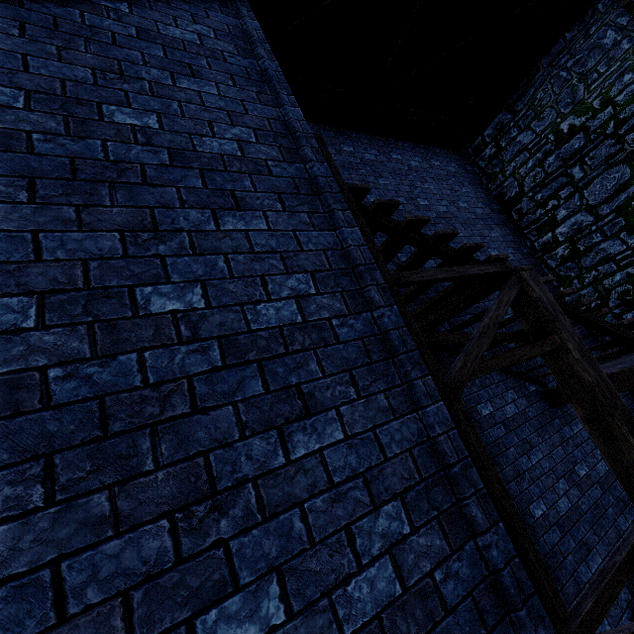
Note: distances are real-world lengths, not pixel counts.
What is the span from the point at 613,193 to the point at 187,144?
892 centimetres

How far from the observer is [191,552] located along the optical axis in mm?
1305

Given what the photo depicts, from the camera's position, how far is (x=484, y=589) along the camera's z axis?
5.67 ft

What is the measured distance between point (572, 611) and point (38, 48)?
523cm

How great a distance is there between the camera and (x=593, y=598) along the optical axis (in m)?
2.10

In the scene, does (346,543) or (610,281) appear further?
(610,281)

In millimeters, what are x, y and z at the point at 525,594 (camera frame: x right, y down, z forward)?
(1163, 1550, 1769)

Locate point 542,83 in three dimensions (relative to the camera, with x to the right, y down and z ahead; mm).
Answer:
(5546, -5741, 7801)

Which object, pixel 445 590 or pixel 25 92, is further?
pixel 25 92

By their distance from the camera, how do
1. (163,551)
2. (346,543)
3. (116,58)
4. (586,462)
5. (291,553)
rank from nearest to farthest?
(163,551), (291,553), (346,543), (116,58), (586,462)

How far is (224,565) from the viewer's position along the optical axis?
4.36ft

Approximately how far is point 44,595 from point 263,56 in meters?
4.32

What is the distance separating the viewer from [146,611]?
1.17 m

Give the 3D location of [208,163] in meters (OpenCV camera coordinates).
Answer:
(-0.81, -1.14, 2.36)

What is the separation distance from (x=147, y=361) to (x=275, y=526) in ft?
3.28

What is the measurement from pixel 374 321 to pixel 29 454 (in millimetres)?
1946

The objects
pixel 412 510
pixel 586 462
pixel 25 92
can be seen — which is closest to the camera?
pixel 412 510

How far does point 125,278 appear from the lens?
1.71 m

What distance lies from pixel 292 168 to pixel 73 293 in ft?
6.31

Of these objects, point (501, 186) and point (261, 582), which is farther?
point (501, 186)

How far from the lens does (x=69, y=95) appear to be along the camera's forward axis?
6.97 feet

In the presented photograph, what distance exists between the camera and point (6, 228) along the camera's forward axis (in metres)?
1.59

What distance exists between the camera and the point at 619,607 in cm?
444
